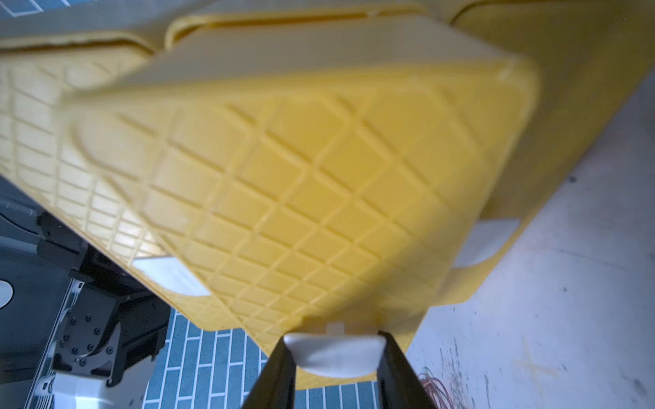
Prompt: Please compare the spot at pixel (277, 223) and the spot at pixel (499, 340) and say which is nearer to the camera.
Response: The spot at pixel (277, 223).

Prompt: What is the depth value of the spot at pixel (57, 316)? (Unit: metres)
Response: 0.197 m.

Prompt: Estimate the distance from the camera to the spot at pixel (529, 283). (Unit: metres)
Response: 0.133 m.

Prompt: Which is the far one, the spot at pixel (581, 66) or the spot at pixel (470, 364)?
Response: The spot at pixel (470, 364).

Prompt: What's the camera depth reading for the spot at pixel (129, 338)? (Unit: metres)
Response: 0.242 m.

